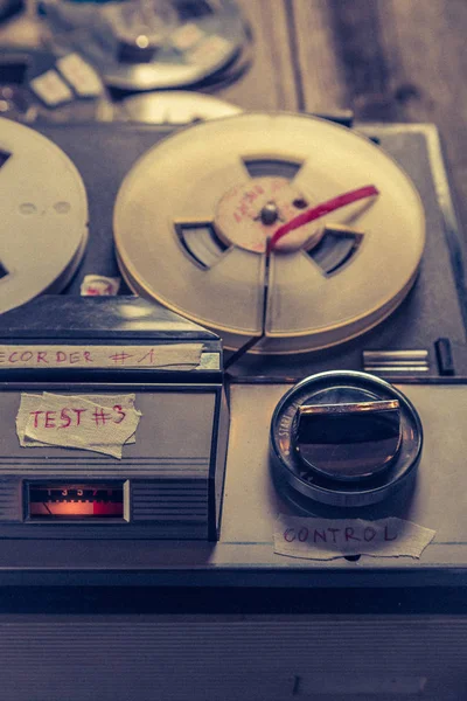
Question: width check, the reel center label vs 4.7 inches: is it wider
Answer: No

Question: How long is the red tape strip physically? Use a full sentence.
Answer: Tip to tip, the red tape strip measures about 2.2 inches.

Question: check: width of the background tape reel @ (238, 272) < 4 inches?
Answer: No

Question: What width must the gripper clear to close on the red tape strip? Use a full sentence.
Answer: From the image, the width of the red tape strip is estimated at 0.2 inches.

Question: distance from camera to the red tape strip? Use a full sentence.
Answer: The distance from the camera to the red tape strip is 25.9 inches.

